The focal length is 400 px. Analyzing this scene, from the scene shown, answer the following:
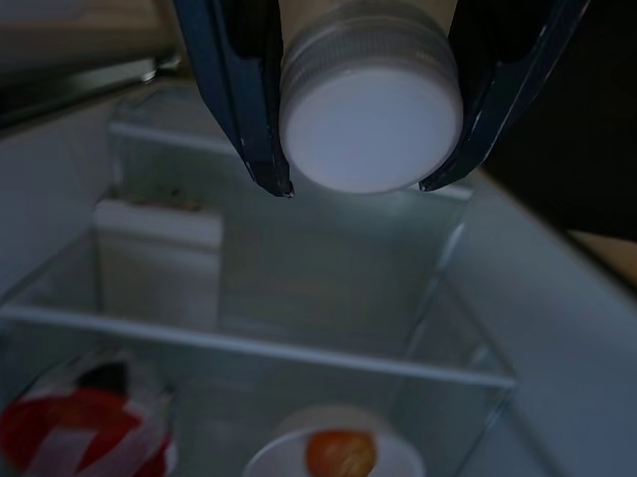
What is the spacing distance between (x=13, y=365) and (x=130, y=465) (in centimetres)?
12.1

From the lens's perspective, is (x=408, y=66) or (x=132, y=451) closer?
(x=408, y=66)

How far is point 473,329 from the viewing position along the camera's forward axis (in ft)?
1.40

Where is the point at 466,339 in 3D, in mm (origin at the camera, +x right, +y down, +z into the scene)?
(161, 110, 434)

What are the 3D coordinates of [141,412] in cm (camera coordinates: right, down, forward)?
(-12.4, 12.2, 27.8)

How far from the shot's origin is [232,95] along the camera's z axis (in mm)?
70

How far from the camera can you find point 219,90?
6.9 cm

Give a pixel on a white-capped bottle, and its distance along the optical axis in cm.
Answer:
(372, 122), 7.3 cm

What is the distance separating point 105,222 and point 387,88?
43.3 centimetres

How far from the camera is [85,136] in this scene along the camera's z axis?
0.39m

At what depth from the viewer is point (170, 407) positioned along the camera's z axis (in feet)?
0.98

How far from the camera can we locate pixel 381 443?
1.095ft

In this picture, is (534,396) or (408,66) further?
(534,396)

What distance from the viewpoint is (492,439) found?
0.35 m

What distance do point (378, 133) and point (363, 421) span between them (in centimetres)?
31.0

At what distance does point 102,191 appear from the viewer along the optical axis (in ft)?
1.44

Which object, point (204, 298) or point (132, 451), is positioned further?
point (204, 298)

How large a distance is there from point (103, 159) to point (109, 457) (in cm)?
29.1
